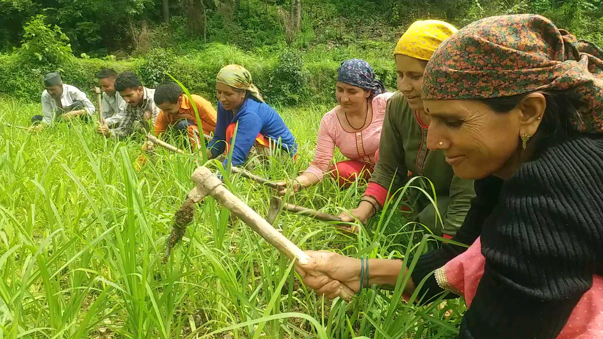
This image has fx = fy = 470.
Work out which of the curved wooden tool at column 249, row 217 and the woman in pink top at column 349, row 128 is closer to the camera. -> the curved wooden tool
How far is the spot at column 524, row 187 from where the picture was taken (centimetres)? -> 89.9 cm
does the woman in olive green kurta at column 414, row 143 sit closer to the lens than the spot at column 245, row 97 does -> yep
What is the depth value of the spot at column 500, row 80 (centimetres)? -> 91.7 cm
In three-dimensional space, how far apart are the spot at column 535, row 140 and the woman in olive green kurta at column 414, row 143 (centimetres)? -> 65.1 cm
